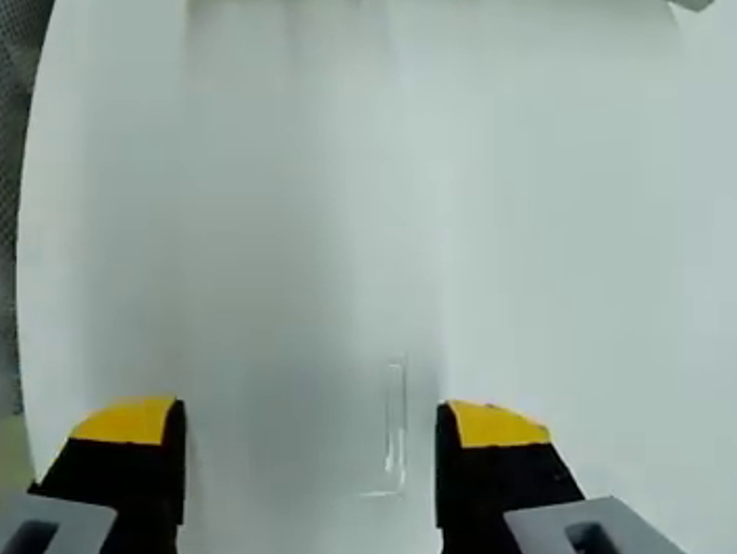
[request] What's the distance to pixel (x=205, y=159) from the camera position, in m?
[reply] Maybe 0.134 m.
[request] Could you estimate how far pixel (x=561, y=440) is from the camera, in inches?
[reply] Depth: 5.6 in.
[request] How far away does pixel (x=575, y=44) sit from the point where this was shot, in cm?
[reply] The depth is 15.2 cm.
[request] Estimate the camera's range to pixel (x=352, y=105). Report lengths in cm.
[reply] Depth: 14.0 cm.
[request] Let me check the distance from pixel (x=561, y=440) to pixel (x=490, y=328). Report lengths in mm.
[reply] 53 mm
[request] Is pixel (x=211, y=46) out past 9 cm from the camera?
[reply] yes
